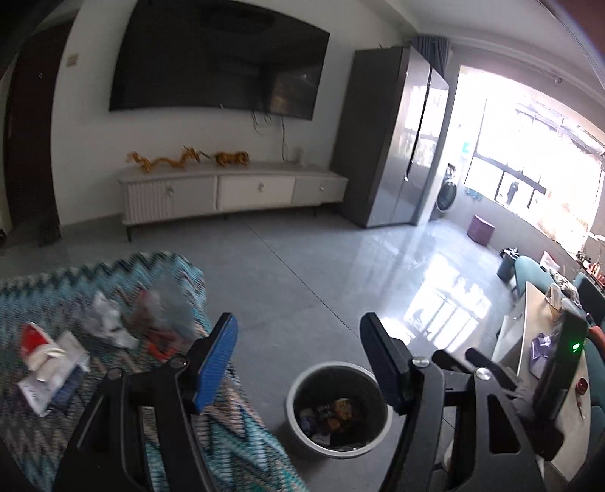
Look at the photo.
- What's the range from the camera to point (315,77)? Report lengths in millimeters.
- Depth: 1497 mm.
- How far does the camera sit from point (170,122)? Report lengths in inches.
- Maybe 46.3 in.
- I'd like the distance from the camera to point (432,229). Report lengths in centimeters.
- Maybe 258.3 cm.
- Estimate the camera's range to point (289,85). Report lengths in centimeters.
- The camera is 144.7 cm from point (289,85).
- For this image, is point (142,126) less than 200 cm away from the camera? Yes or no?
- yes
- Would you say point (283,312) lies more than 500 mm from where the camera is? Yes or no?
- yes
